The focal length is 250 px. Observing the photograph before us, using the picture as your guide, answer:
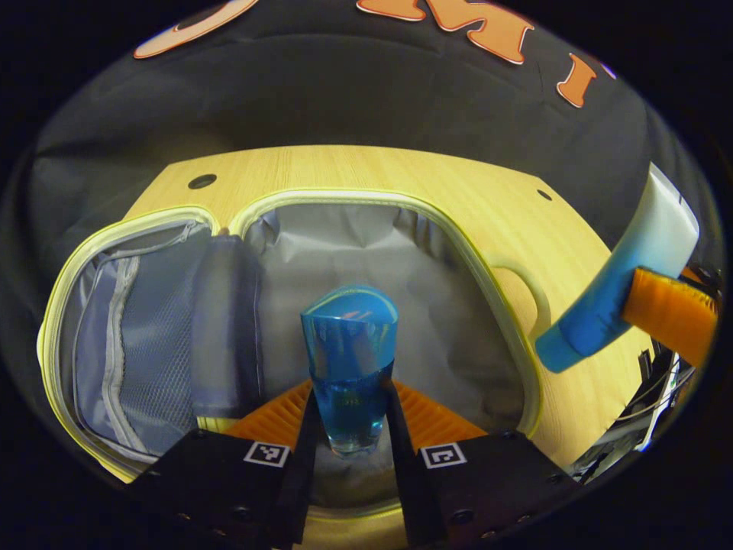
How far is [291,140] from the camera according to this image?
1.383 ft

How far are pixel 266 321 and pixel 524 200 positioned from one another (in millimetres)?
590

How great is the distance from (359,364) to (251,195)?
33.8 centimetres

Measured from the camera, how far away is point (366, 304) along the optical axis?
4.02 inches

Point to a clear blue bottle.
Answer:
(348, 367)

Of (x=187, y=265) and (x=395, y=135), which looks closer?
(x=187, y=265)

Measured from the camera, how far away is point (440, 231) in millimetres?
236

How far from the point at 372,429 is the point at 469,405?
0.10m

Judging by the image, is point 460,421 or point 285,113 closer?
point 460,421

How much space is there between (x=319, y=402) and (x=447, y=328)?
140 millimetres

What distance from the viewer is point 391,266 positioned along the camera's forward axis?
0.812 ft

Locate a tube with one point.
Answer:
(619, 279)

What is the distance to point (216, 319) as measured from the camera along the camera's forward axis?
126mm

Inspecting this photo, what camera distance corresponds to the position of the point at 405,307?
22.3 centimetres

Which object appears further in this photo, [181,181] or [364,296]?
[181,181]

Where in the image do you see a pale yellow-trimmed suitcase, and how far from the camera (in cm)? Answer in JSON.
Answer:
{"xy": [530, 367], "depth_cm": 13.9}

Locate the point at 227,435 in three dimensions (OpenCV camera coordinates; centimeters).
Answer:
(-5.3, 7.1, 6.2)

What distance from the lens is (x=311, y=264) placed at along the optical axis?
0.24 metres

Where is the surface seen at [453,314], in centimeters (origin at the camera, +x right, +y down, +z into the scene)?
(8.0, 4.1, 21.0)

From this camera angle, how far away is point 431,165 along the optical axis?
470mm
